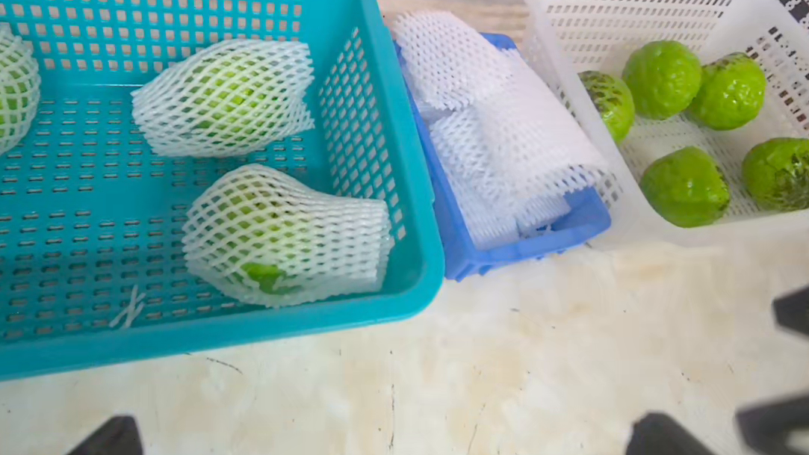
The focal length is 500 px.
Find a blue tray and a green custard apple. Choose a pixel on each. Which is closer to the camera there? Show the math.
Blue tray: at (583, 224), depth ≈ 40.7 cm
Green custard apple: at (662, 68), depth ≈ 50.5 cm
Depths: 40.7 < 50.5
Answer: blue tray
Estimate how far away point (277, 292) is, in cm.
29.4
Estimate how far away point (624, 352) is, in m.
0.404
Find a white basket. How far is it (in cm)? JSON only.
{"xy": [597, 16], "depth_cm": 51.9}
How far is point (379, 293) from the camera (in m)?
0.290
